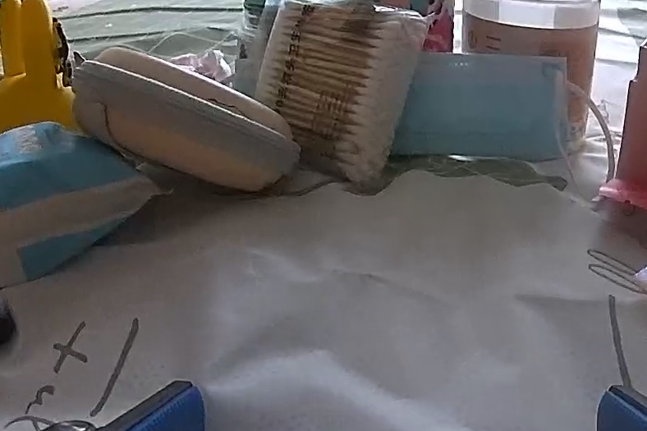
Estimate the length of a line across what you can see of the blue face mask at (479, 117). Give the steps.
True size ~ 4.9 cm
Endpoints: (478, 158), (482, 54)
Apparent size = sqrt((482 - 478)**2 + (158 - 54)**2) = 104 px
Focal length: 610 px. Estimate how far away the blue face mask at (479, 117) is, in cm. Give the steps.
Depth = focal length * true size / apparent size = 610 * 4.9 / 104 = 28.7 cm
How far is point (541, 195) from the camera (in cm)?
25.5
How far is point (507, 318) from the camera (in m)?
0.185
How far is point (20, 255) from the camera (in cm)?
18.9
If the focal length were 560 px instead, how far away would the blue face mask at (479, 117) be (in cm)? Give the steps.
Depth = focal length * true size / apparent size = 560 * 4.9 / 104 = 26.4 cm
